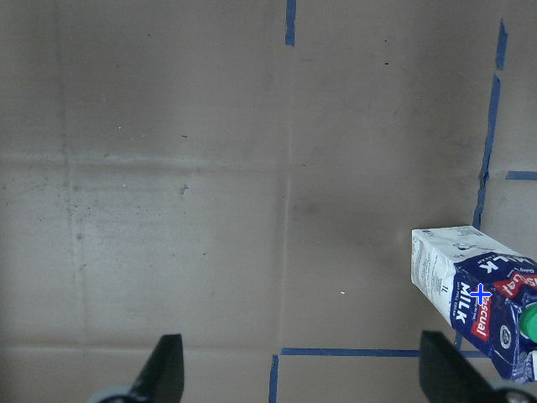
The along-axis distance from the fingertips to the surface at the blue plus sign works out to 17cm.
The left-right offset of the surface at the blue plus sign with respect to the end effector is 17cm to the right.
